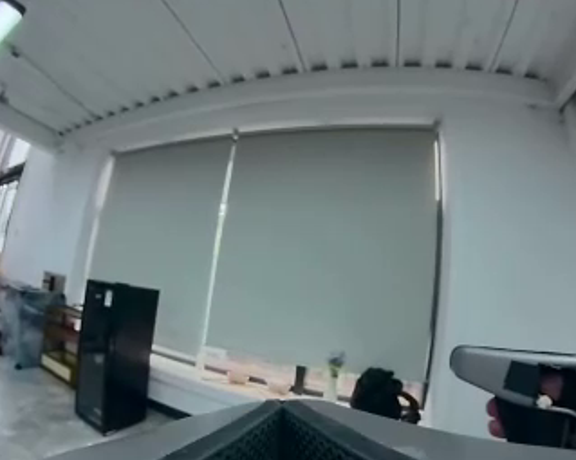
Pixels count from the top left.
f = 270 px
[INFO] lens-to-spot at pixel <295, 287> distance: 1.97m.
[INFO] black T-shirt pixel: Not in frame.
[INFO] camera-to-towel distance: No towel visible.
[INFO] the spot at pixel <284, 334> z-depth: 1.90m.
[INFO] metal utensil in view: No.
[INFO] the black cabinet z distance from camera: 1.46m.
